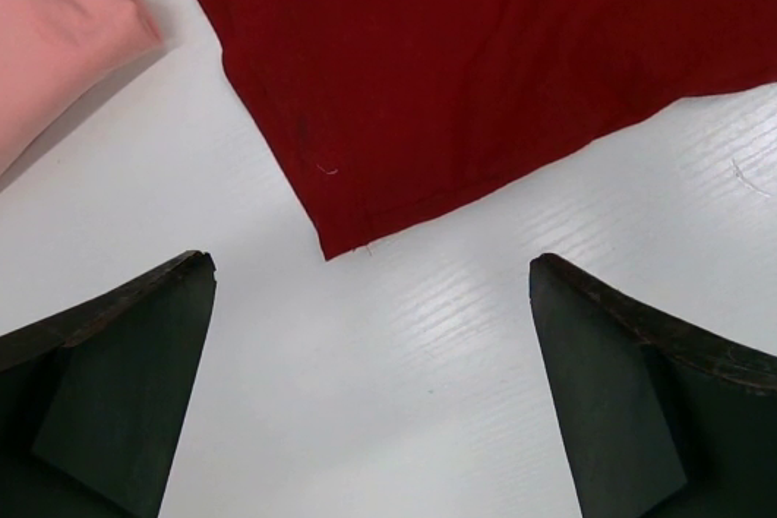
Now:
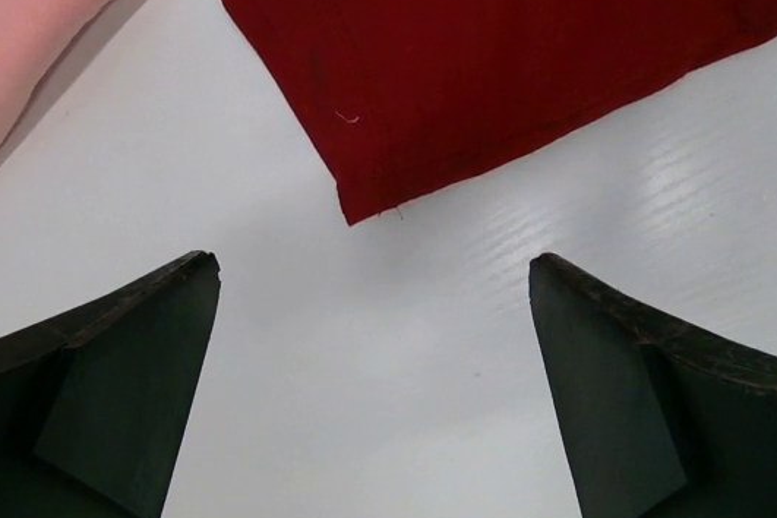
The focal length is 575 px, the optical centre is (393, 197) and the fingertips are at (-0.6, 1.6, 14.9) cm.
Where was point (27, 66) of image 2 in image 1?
[38, 116]
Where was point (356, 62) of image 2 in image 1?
[337, 125]
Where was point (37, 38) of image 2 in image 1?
[53, 93]
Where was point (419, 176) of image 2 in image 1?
[388, 218]
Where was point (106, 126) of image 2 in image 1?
[98, 174]
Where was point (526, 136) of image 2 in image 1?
[475, 186]
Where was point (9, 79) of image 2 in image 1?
[18, 127]
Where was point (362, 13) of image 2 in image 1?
[344, 87]
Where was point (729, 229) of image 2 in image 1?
[627, 259]
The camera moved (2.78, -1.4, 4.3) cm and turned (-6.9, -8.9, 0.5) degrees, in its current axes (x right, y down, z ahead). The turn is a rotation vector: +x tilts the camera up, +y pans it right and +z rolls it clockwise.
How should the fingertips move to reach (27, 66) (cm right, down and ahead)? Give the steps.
In image 1: (38, 116)
Lens distortion: small
With the camera's turn undone = (38, 116) rotated by (6.9, 8.9, -0.5) degrees = (144, 56)
Shift in x = 144 - 27 = 117 px
Pixels from centre = 144 - 393 = -249 px
Depth = (focal length * move right - pixels from centre * move ahead) / shift = (575 * 2.78 - (-249) * 4.3) / 117 = (1598.5 - (-1070.7)) / 117 = 2669.2 / 117 = 22.8 cm
Right of the camera: about -14.7 cm
Down from the camera: about -5.2 cm
From the fingertips = (right, down, depth) - fingertips = (-14.7, -5.2, 22.8) - (-0.6, 1.6, 14.9) = (-14.1, -6.8, 7.9) cm
If I closed now, would that point be between the fingertips? no
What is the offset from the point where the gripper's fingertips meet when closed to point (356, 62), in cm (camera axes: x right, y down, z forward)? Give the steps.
In image 1: (337, 125)
Lens distortion: small
With the camera's turn undone = (337, 125) rotated by (6.9, 8.9, -0.5) degrees = (425, 54)
Shift in x = 425 - 356 = 69 px
Pixels from centre = 425 - 393 = 32 px
Depth = (focal length * move right - pixels from centre * move ahead) / shift = (575 * 2.78 - 32 * 4.3) / 69 = (1598.5 - 137.6) / 69 = 1460.9 / 69 = 21.2 cm
Right of the camera = (x - centre x) * depth / focal length = (356 - 393) * 21.2 / 575 = -1.4 cm
Down from the camera = (y - centre y) * depth / focal length = (62 - 197) * 21.2 / 575 = -5.0 cm
From the fingertips = (right, down, depth) - fingertips = (-1.4, -5.0, 21.2) - (-0.6, 1.6, 14.9) = (-0.8, -6.6, 6.3) cm
If I closed now, would that point be between the fingertips? no
